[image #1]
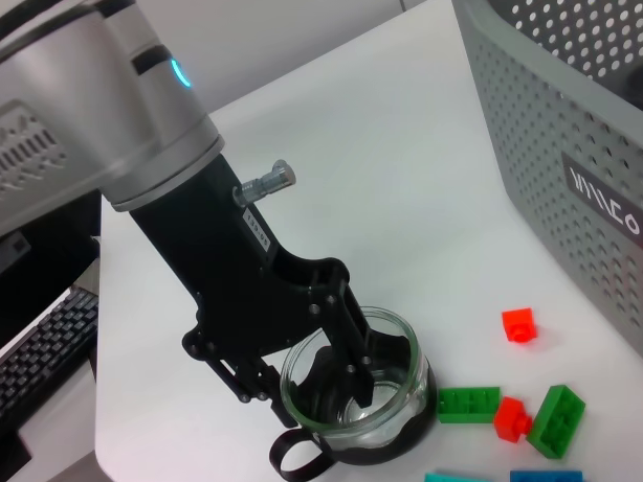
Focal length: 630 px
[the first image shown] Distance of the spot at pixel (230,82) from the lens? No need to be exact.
around 74cm
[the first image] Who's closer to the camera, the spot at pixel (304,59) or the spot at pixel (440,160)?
the spot at pixel (440,160)
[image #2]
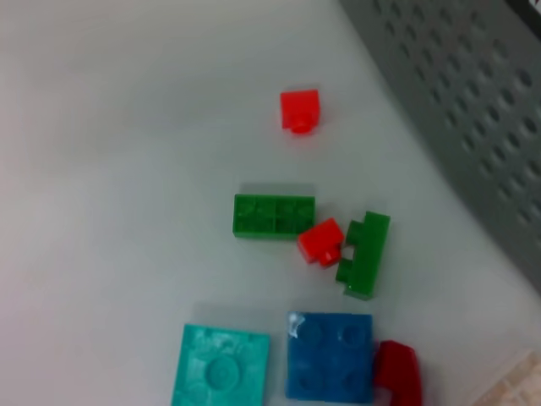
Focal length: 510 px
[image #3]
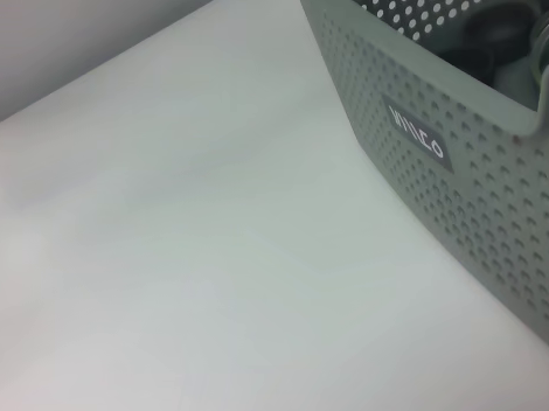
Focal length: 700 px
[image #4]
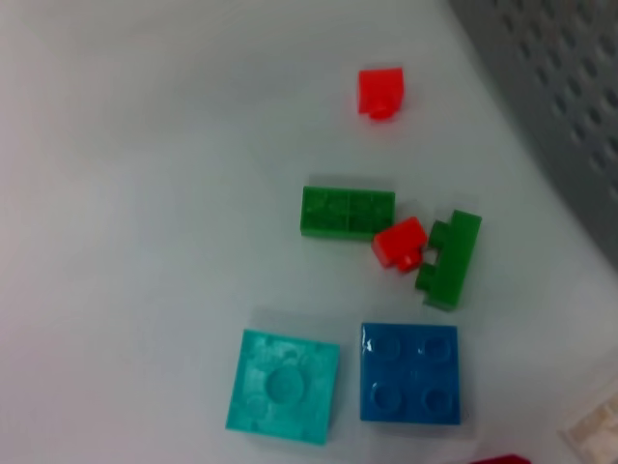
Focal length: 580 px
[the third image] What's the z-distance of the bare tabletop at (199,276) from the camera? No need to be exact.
around 46cm
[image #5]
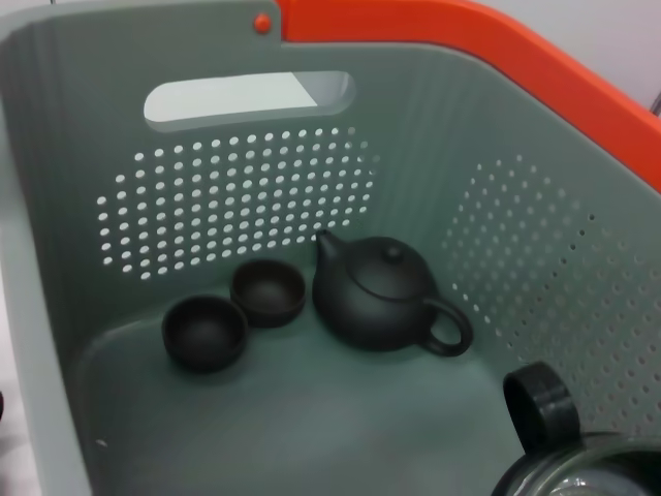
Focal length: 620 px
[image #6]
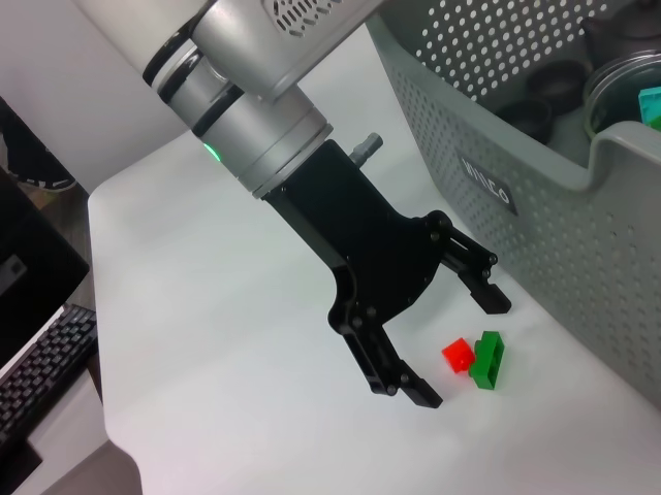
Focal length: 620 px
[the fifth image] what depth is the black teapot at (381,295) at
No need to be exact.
around 38cm
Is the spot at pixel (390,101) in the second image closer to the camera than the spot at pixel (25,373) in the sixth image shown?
yes
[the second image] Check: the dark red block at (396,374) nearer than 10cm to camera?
no
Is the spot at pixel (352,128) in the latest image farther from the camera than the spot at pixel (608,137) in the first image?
yes
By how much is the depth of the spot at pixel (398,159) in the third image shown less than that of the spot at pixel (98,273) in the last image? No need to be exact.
25cm
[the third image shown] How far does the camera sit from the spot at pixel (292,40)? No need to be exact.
around 63cm
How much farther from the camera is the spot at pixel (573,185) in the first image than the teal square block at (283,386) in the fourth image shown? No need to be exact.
10cm
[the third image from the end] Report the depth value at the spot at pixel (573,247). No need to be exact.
around 21cm
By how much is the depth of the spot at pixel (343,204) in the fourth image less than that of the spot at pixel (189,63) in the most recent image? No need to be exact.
5cm
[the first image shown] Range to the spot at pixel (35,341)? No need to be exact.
around 84cm
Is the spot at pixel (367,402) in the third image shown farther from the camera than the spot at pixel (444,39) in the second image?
yes
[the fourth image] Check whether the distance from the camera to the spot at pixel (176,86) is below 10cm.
no
